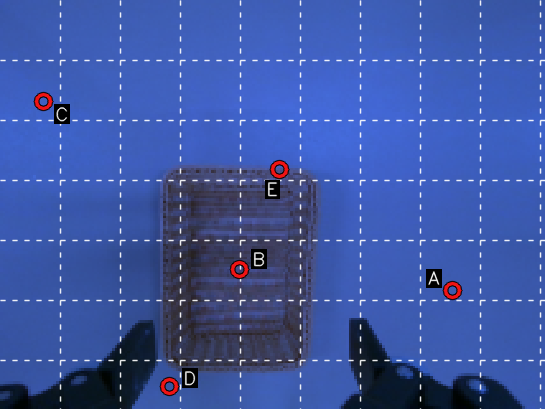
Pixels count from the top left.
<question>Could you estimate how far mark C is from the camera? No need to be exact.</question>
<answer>53 cm</answer>
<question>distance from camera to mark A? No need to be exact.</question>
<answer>61 cm</answer>
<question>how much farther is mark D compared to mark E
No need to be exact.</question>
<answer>9 cm</answer>
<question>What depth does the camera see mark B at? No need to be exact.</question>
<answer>58 cm</answer>
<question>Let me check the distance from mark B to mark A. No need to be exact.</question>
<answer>40 cm</answer>
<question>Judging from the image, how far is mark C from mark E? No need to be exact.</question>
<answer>40 cm</answer>
